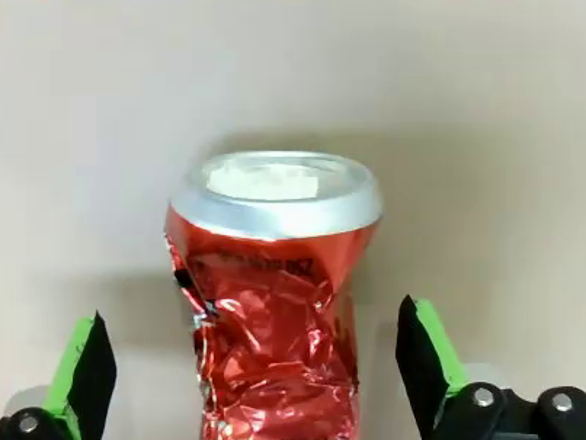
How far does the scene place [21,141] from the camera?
0.15 m

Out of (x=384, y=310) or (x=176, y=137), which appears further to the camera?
(x=384, y=310)

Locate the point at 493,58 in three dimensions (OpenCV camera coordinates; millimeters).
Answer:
(59, -46, 142)

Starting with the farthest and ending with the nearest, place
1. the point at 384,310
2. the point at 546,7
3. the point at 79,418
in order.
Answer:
1. the point at 384,310
2. the point at 546,7
3. the point at 79,418

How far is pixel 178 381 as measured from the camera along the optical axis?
0.17 metres

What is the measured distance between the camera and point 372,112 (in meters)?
0.15

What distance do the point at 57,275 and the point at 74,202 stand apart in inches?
1.05

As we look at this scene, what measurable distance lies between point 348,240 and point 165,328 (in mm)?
78

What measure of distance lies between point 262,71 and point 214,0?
0.079 ft

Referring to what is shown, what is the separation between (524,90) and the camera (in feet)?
0.47

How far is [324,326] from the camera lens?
12.5cm

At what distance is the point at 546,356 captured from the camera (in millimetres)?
173

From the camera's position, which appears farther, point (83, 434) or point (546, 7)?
point (546, 7)

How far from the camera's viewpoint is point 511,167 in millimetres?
152

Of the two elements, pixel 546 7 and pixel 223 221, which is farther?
pixel 546 7

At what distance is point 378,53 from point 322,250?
0.06 meters

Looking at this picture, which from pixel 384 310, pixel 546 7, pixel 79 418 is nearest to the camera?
pixel 79 418

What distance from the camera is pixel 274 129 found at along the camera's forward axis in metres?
0.15

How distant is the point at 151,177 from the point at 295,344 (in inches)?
2.54

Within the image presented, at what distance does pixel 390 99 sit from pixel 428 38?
0.02 meters

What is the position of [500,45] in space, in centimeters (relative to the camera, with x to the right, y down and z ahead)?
(6.2, -5.0, 14.2)

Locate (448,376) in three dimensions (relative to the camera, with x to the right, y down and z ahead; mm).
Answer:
(35, 34, 111)

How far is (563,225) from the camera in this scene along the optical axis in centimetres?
15.8
